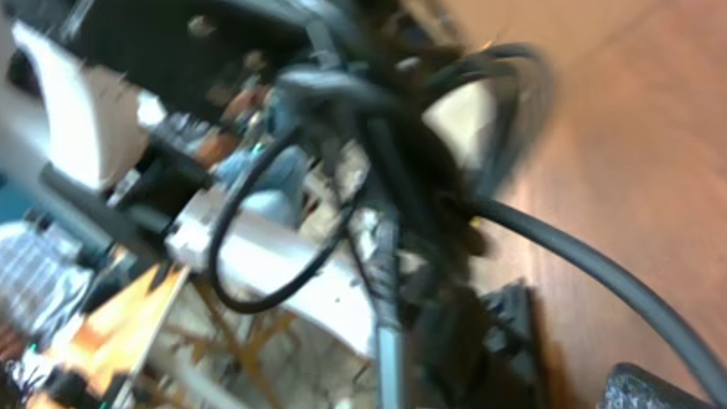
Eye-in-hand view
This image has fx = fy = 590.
How far does pixel (720, 116) lie from the point of view of this shot? Roughly is fine.
=> 0.6 m
From where this photo was taken, how far away is pixel (260, 330)? Roughly is fine.
=> 2.6 m
Give me the depth of pixel (317, 368). Roughly is fine.
=> 2.4 m
Check whether the distance from the camera to pixel (157, 309) exceeds 2 m. Answer yes or no.
=> no
Estimate the true distance between pixel (157, 309) and pixel (571, 155). Roughly is fine.
=> 1.3 m
How far is pixel (137, 299) from me, looking through this camera? Roughly is fine.
=> 1.9 m
Need the farther of pixel (231, 76) and pixel (571, 155) from the camera.
=> pixel (571, 155)
